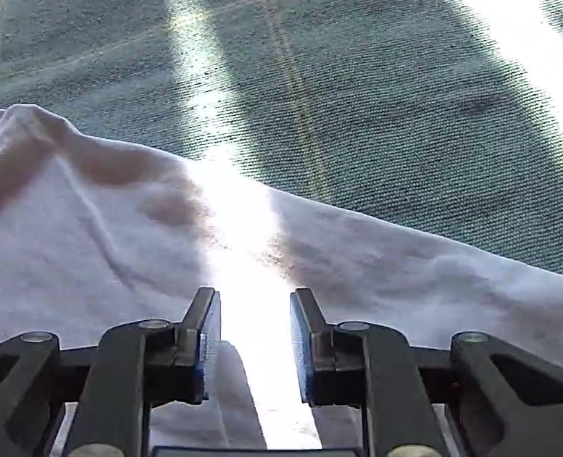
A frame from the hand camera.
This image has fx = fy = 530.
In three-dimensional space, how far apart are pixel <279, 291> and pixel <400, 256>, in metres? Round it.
Just about 0.04 metres.
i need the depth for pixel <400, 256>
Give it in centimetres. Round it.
18 centimetres, roughly.
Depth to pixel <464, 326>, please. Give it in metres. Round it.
Pixel <464, 326> sits about 0.16 metres away.
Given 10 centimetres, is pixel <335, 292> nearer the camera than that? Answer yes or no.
No
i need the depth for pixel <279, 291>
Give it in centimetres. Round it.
Approximately 18 centimetres.
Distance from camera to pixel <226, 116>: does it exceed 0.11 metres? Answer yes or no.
Yes
